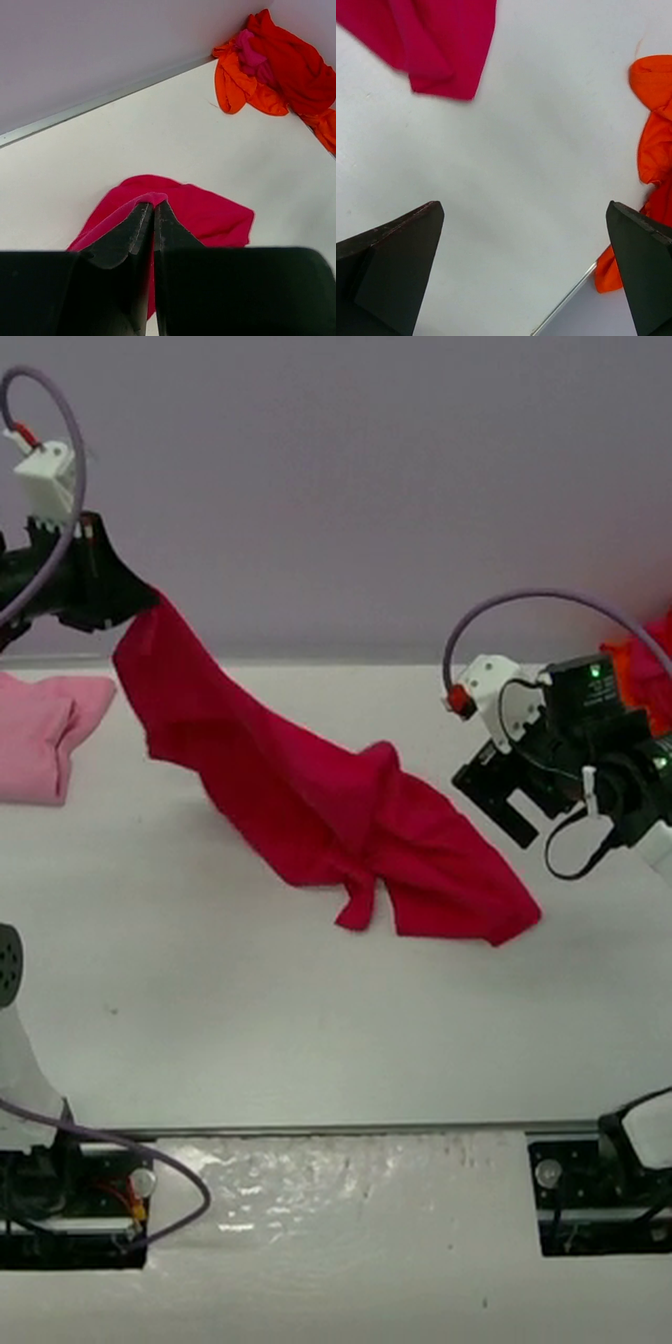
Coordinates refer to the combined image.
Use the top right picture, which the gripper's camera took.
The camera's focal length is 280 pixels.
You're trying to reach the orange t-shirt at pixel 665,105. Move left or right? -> right
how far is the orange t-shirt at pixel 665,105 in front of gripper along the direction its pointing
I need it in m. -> 0.324
